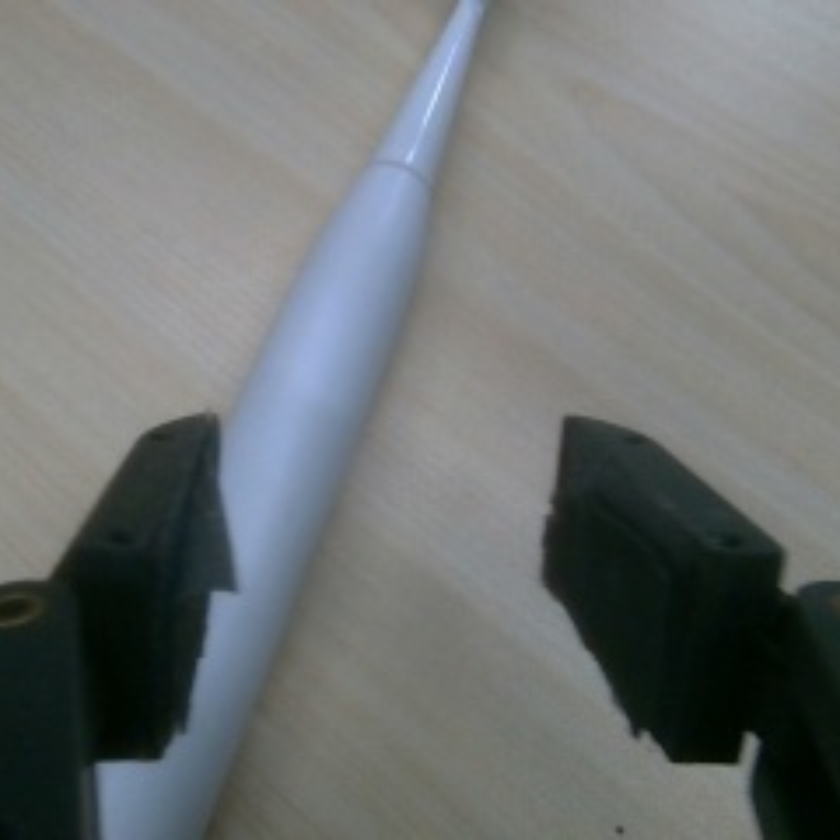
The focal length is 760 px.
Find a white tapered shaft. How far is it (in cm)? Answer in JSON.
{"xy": [306, 400], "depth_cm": 15.1}
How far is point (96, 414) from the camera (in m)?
0.171
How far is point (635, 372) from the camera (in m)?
0.170
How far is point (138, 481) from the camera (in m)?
0.082
